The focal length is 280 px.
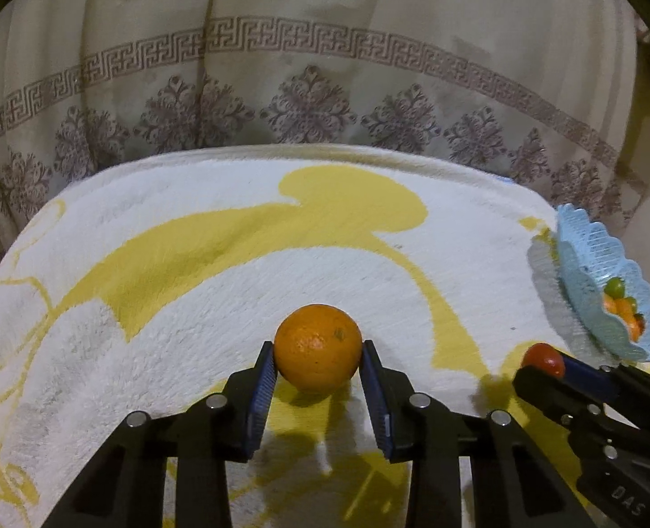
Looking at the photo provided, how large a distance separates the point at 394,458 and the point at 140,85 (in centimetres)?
45.6

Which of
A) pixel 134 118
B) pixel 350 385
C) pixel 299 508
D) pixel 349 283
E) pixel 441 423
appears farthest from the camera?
pixel 134 118

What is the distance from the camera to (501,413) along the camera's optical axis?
0.06 m

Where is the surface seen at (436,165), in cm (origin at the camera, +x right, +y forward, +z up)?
(14.9, 33.2, 13.3)

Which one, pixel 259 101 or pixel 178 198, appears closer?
pixel 178 198

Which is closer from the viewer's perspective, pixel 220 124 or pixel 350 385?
pixel 350 385

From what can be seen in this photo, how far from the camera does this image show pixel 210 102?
304 mm

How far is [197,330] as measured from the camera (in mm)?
143

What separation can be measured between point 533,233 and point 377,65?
0.981ft

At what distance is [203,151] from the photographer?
29.7 centimetres

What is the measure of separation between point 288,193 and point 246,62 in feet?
0.66

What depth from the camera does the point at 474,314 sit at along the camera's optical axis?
18.0 centimetres

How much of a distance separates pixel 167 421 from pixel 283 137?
0.39 metres

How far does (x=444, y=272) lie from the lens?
0.21 metres

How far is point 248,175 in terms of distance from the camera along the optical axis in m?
0.28

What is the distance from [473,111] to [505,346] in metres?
0.41

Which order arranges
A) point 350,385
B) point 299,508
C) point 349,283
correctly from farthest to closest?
point 349,283, point 350,385, point 299,508

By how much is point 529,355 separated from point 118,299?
242 mm

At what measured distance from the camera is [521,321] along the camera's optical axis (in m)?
0.18

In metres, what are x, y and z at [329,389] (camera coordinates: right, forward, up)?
(0.002, 0.104, -0.051)

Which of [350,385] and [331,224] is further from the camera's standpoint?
[331,224]

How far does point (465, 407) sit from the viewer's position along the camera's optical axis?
0.428 ft

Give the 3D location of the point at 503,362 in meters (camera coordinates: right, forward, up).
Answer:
(0.124, 0.153, -0.066)
